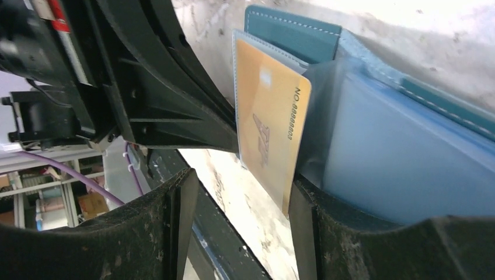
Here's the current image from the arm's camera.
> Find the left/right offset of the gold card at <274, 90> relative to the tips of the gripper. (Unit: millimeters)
Best guess: 16 mm to the right.
